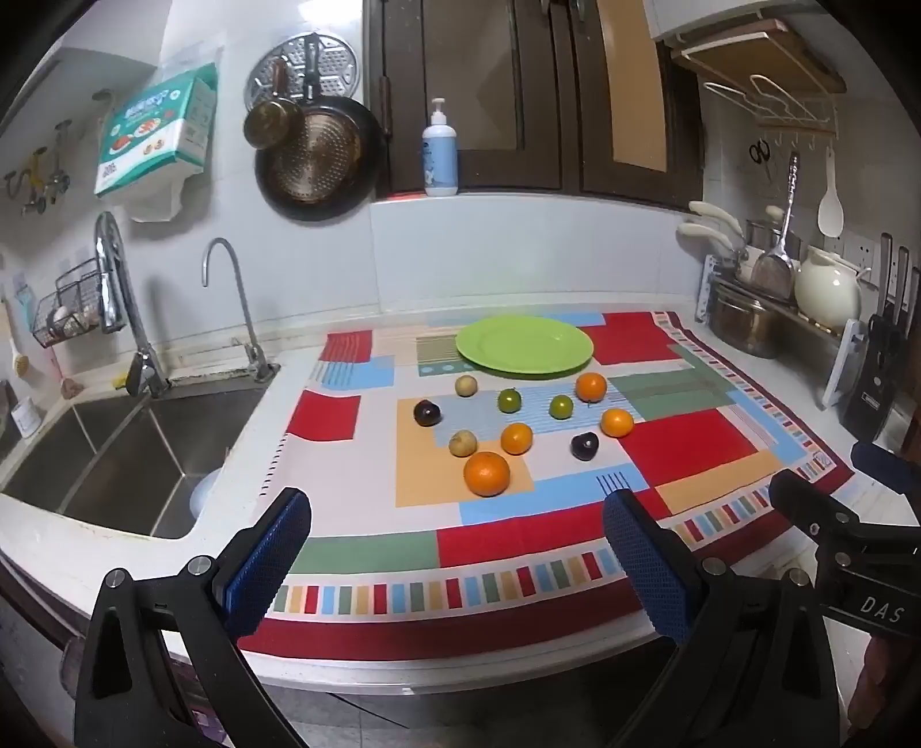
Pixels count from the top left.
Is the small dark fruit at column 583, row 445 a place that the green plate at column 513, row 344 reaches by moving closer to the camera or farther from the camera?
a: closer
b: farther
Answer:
a
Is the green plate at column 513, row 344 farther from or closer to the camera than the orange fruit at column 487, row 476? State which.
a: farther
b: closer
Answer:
a
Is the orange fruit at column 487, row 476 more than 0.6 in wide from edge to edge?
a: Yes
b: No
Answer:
a
